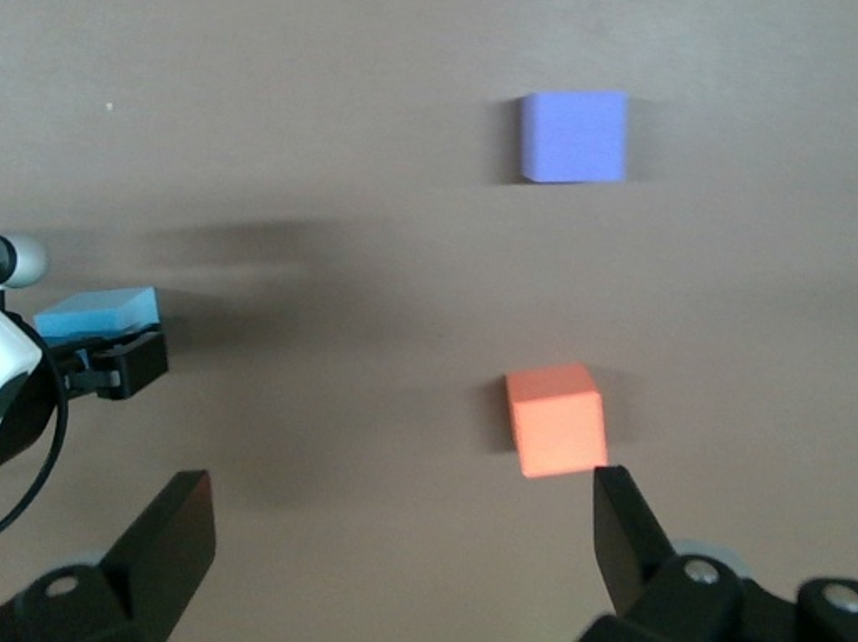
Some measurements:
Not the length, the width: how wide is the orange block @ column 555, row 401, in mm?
About 65 mm across.
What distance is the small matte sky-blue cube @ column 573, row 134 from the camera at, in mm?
It's about 427 mm away.
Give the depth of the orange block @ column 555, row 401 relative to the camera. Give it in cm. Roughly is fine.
The orange block @ column 555, row 401 sits about 47 cm away.
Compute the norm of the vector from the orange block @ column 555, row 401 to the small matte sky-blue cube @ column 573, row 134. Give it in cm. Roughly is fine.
Estimated: 19 cm.
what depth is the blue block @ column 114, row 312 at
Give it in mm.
That's 442 mm.
